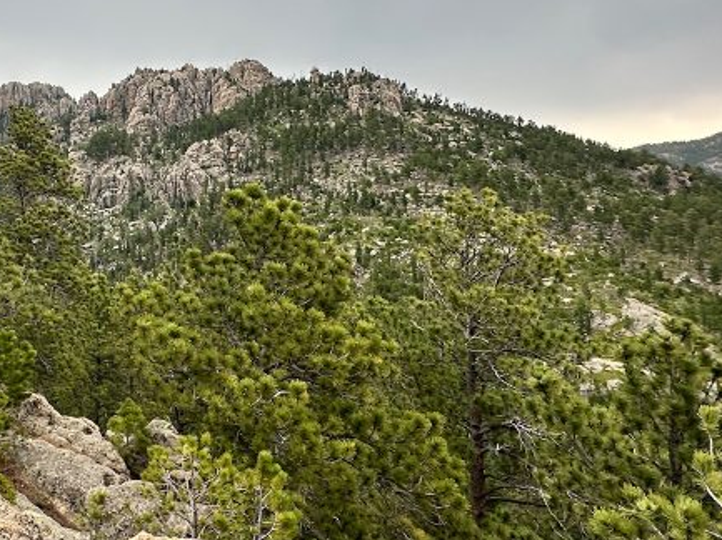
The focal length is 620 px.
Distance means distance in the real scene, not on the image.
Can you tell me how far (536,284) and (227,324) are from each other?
8.49 m

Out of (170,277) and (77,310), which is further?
(77,310)

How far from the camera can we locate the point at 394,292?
232 feet

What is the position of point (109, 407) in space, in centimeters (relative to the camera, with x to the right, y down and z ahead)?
(-1103, 602, 2592)

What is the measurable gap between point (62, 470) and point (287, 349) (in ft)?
33.6

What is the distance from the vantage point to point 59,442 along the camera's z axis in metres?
21.2

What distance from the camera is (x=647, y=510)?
1109 centimetres

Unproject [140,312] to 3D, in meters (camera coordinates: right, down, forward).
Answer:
(-6.58, 1.32, 17.57)

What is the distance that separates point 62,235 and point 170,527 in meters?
22.6

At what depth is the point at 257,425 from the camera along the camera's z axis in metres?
14.0

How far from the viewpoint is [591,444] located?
14.7m

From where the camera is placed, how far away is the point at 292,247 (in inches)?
633

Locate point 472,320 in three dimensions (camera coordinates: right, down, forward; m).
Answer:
(2.42, 1.19, 18.42)

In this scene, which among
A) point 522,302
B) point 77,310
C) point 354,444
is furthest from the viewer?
point 77,310

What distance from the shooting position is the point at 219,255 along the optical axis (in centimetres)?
1560

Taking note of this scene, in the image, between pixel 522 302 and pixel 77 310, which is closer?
pixel 522 302

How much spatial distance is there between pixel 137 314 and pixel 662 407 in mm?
12167

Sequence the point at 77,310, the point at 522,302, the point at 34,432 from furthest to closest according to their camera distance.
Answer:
1. the point at 77,310
2. the point at 34,432
3. the point at 522,302

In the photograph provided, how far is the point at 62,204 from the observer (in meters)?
34.2

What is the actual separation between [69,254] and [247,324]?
19471 mm

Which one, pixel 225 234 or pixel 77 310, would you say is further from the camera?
pixel 77 310

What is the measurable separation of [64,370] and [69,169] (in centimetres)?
1417

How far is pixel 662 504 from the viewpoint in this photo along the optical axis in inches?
425
